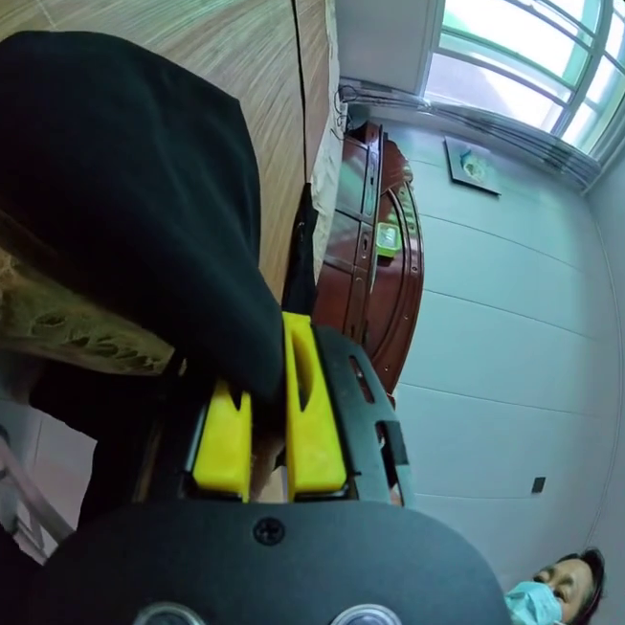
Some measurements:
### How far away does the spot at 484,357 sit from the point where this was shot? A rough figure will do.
From the viewpoint of this photo, the spot at 484,357 is 154 centimetres away.

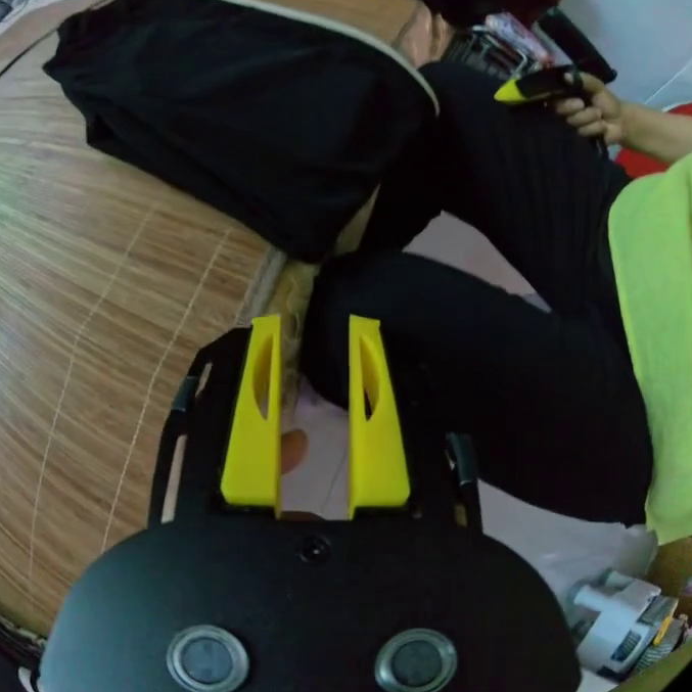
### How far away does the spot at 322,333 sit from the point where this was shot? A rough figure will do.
From the viewpoint of this photo, the spot at 322,333 is 24 centimetres away.

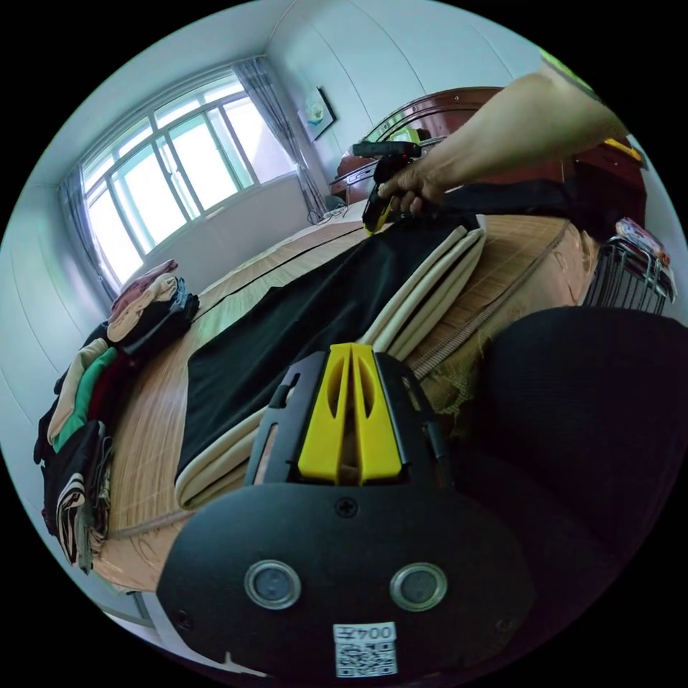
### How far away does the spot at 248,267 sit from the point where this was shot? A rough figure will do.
From the viewpoint of this photo, the spot at 248,267 is 121 centimetres away.

